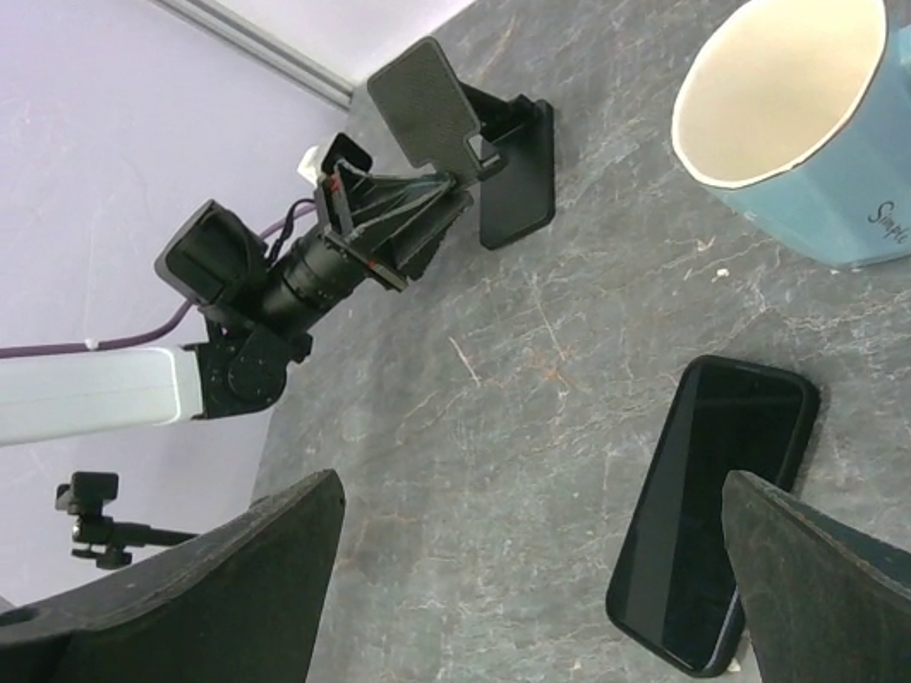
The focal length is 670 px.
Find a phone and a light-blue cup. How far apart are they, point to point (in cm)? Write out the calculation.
Phone: pixel (740, 416), depth ~ 32.9 cm
Light-blue cup: pixel (808, 122), depth ~ 25.7 cm
Offset in the image plane ~ 11.6 cm
Depth offset = 32.9 - 25.7 = 7.2 cm
Straight-line distance = sqrt(offset in the image plane**2 + depth offset**2) = sqrt(11.6**2 + 7.2**2) = 13.7 cm
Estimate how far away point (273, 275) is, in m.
0.53
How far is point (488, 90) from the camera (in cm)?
61.8
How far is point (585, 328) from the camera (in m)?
0.44
